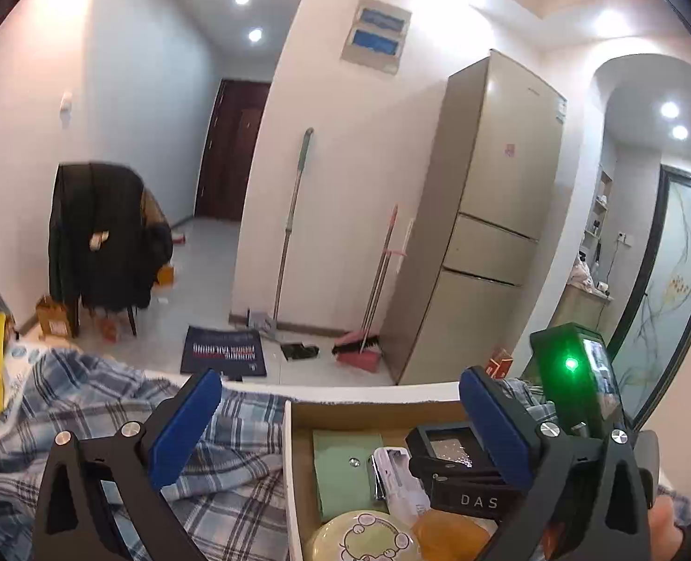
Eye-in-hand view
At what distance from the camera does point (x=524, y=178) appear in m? The camera is 1.068 metres from point (x=524, y=178).
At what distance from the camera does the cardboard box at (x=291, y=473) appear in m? The camera is 0.161 metres from the cardboard box at (x=291, y=473).
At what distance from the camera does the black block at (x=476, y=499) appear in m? The camera is 0.104 metres from the black block at (x=476, y=499).
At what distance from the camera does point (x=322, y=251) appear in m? The camera is 1.571 metres from point (x=322, y=251).
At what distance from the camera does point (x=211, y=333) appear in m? The camera is 1.477 metres from point (x=211, y=333).
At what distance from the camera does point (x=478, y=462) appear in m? The camera is 0.192 metres from point (x=478, y=462).
